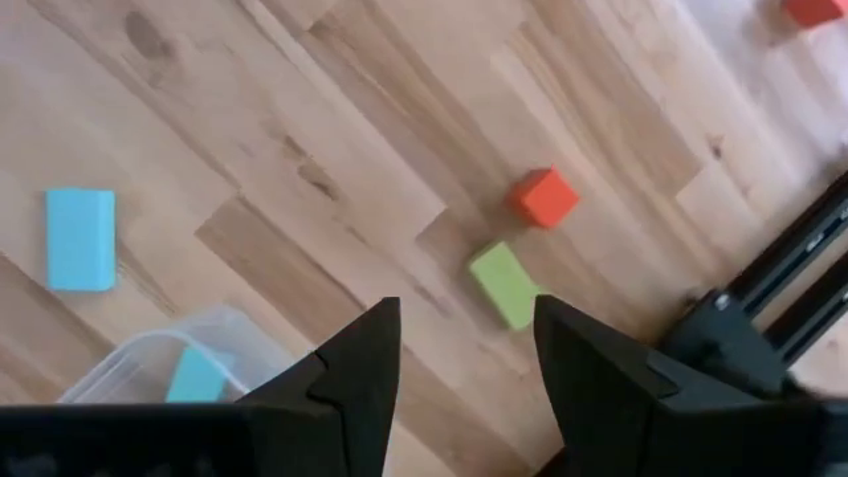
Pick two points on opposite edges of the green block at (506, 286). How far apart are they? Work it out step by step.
True size ≈ 3.2 cm
Edge pixels: (488, 300), (526, 272)
Size in the image = sqrt((526 - 488)^2 + (300 - 272)^2) = 47 px
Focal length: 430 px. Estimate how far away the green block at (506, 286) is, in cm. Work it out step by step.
Distance from the camera = focal length * true size / size in the image = 430 * 3.2 / 47 = 29.3 cm
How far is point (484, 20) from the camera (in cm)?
28.5
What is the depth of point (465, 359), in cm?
31.5
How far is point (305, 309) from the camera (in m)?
0.293
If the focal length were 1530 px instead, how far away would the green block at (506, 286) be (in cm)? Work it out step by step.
Distance from the camera = focal length * true size / size in the image = 1530 * 3.2 / 47 = 104.2 cm
